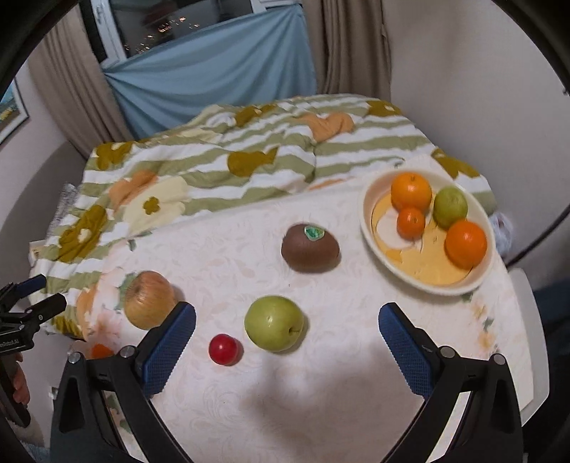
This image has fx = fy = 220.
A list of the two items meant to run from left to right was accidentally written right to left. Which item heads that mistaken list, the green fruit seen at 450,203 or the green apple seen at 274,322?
the green fruit
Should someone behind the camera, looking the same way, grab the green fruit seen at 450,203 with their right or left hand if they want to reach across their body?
left
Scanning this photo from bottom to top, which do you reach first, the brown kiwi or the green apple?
the green apple
